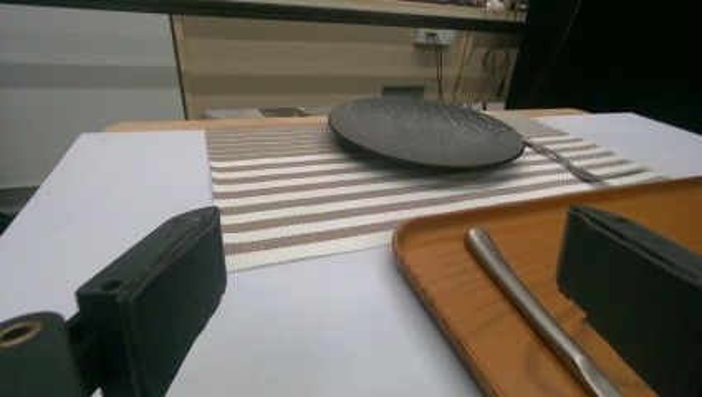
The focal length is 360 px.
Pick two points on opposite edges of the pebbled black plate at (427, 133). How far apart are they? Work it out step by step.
True size ≈ 20.2 cm
Edge pixels: (328, 118), (523, 146)
Size in pixels = √((523 − 328)² + (146 − 118)²) = 197 px
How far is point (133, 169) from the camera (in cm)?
29.8
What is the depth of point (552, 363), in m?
0.165
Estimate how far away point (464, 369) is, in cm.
16.2
